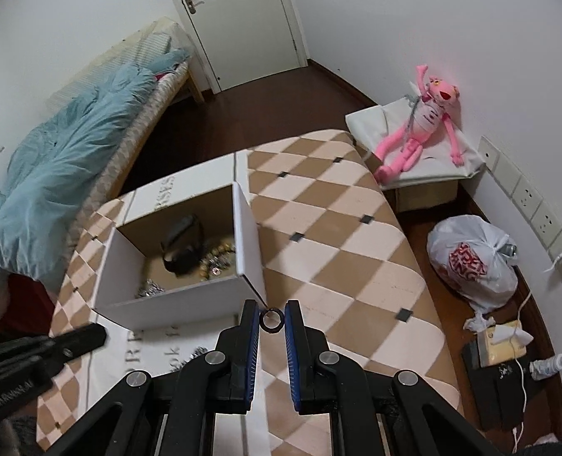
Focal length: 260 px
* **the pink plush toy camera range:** 687 millimetres
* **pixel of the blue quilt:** x=56, y=175
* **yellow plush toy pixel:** Not visible
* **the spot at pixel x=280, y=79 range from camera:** 1992 millimetres
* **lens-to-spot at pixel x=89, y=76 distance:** 1528 millimetres
